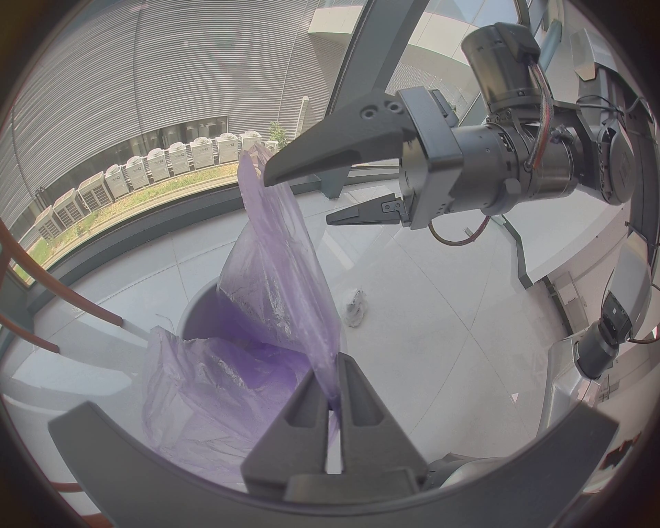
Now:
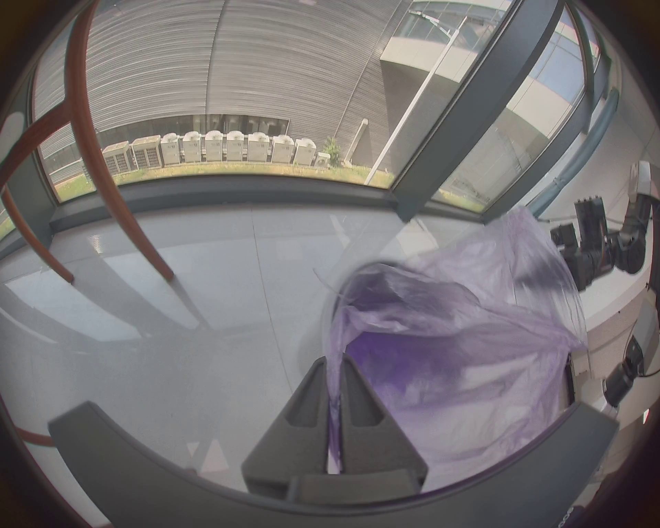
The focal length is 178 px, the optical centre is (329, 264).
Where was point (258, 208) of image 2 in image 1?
[177, 234]
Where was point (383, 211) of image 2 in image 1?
[309, 195]
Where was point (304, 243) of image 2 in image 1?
[221, 255]
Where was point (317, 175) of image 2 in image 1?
[227, 182]
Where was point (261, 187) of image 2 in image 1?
[173, 214]
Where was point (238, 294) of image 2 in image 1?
[172, 320]
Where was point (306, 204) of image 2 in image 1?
[221, 214]
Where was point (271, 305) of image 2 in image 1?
hidden
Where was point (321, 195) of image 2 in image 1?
[232, 201]
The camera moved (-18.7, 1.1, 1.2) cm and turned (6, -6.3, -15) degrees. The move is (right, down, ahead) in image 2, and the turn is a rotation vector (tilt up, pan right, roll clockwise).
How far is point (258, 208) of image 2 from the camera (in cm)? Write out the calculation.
In image 1: (177, 234)
Lens distortion: too large to triangulate
Depth by eye ≈ 52.4 cm
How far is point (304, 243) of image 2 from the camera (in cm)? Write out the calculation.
In image 1: (221, 255)
Lens distortion: too large to triangulate
Depth by eye ≈ 51.4 cm
